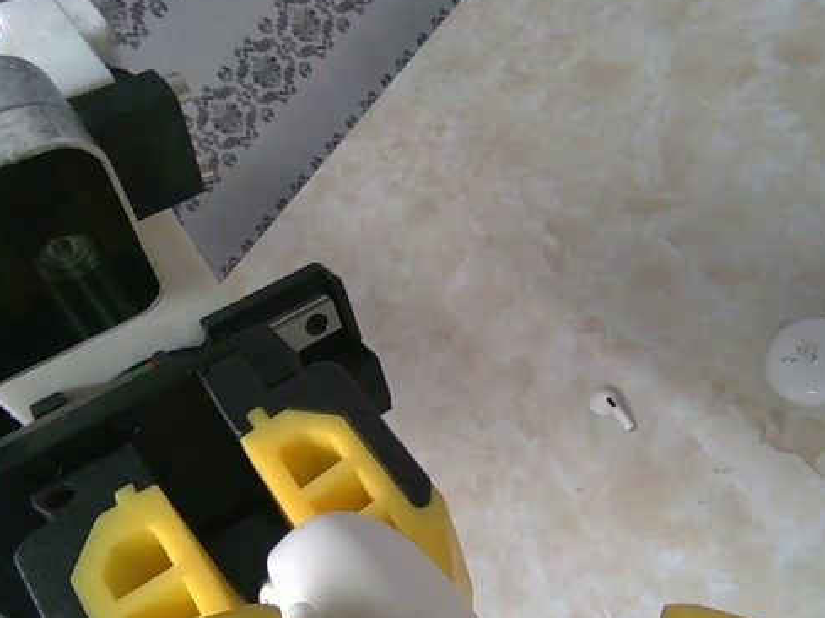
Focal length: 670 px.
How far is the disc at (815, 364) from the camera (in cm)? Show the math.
Real size ≈ 4.8 cm
Endpoints: (815, 319), (815, 406)
Size in the image = 406 - 319 = 87 px
Depth = focal length · real size / size in the image = 670 · 4.8 / 87 = 37.0 cm
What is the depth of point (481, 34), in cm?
62.3
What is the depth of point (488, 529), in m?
0.43
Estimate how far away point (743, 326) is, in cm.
39.6
